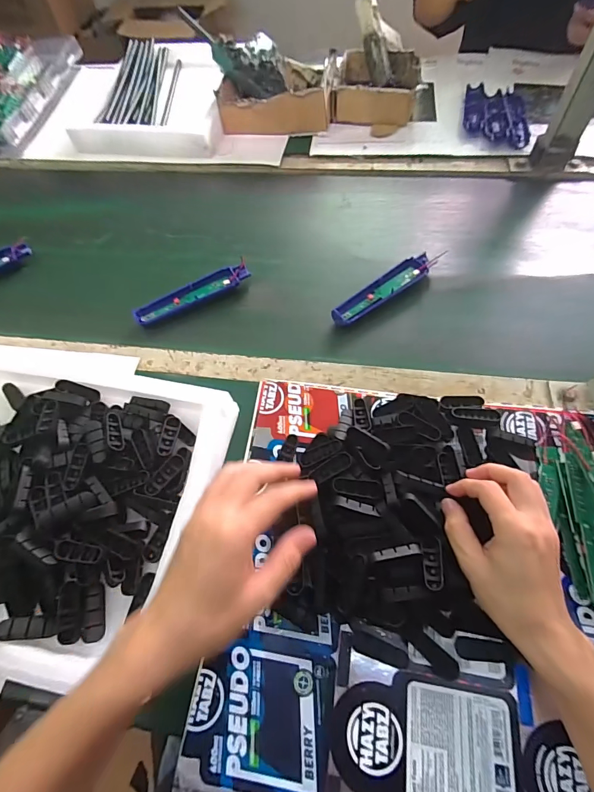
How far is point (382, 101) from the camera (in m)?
0.717
